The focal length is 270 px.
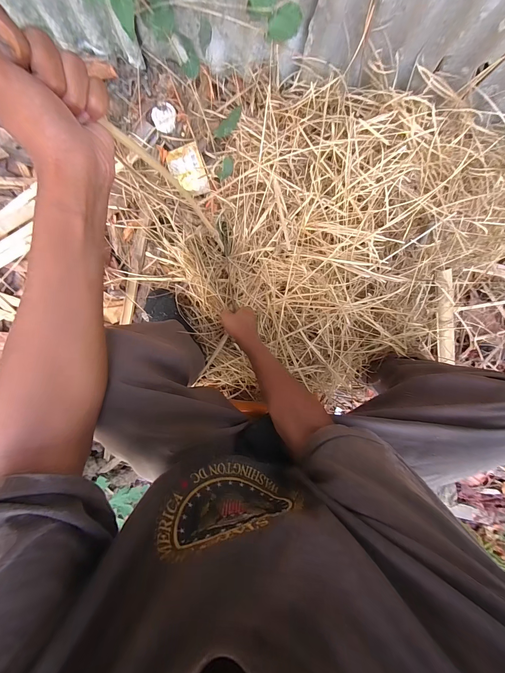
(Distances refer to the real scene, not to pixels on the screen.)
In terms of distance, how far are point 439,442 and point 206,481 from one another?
348 millimetres

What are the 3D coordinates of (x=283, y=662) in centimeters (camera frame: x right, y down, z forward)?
(1.9, 20.2, 16.5)

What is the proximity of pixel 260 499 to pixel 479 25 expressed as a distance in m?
0.851

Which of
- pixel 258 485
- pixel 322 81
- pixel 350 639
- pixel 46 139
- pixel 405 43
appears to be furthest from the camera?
pixel 322 81

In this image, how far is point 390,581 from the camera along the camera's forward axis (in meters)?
0.189

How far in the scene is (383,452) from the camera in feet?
1.056

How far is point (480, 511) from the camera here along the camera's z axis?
3.062 ft

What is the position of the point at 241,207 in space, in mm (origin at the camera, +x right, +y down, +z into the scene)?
(-27, -318, 654)

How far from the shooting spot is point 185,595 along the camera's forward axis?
207 millimetres

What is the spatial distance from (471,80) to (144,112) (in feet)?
2.301

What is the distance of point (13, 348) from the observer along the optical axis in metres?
0.222

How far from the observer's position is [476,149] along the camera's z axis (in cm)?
54.6

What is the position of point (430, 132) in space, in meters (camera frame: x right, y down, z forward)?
(0.351, -0.404, 0.526)

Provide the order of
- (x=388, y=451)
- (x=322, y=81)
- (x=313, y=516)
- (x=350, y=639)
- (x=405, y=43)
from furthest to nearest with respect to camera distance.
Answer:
(x=322, y=81), (x=405, y=43), (x=388, y=451), (x=313, y=516), (x=350, y=639)

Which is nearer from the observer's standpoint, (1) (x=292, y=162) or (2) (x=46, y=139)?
(2) (x=46, y=139)

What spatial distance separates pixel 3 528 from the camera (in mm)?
189

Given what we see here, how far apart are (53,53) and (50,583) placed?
383 mm

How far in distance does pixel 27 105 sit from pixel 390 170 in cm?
57.2

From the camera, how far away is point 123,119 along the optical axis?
2.072ft

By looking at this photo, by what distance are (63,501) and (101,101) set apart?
33.5 cm

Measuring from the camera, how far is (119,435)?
0.328 meters

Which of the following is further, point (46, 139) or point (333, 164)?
point (333, 164)
